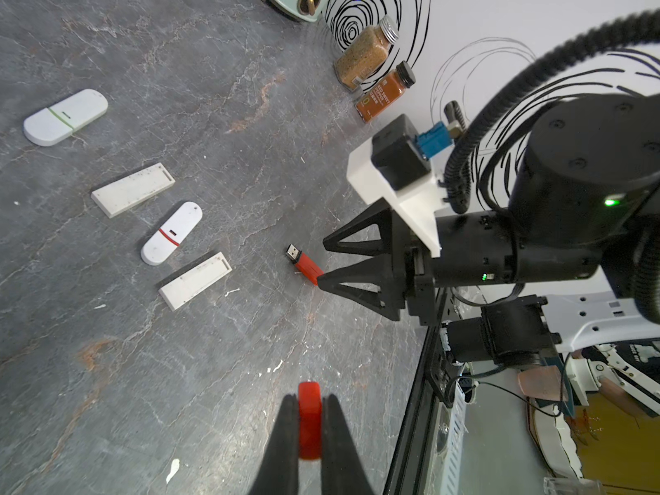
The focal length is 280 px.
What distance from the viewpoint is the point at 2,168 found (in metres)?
0.147

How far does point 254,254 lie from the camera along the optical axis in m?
0.262

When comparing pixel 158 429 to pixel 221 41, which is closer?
pixel 158 429

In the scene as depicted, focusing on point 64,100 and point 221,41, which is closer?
point 64,100

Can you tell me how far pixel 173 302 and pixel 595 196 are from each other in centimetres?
24.9

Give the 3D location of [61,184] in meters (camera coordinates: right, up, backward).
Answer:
(-0.174, 0.038, -0.165)

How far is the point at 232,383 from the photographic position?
0.678 feet

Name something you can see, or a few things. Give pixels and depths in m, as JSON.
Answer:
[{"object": "drive", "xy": [303, 266], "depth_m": 0.295}, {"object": "red cover", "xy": [309, 423], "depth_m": 0.086}]

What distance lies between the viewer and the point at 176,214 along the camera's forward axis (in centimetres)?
20.9

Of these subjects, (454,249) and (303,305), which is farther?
(303,305)

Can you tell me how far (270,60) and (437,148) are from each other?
0.325m

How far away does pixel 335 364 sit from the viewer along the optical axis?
11.59 inches

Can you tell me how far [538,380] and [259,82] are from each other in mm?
836

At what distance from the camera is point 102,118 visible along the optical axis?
197 mm

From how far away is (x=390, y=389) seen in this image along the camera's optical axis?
1.143ft

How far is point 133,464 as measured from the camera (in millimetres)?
149

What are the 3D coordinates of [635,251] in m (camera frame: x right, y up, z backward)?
(0.191, -0.002, -0.191)

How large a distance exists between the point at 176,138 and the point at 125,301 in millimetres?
142
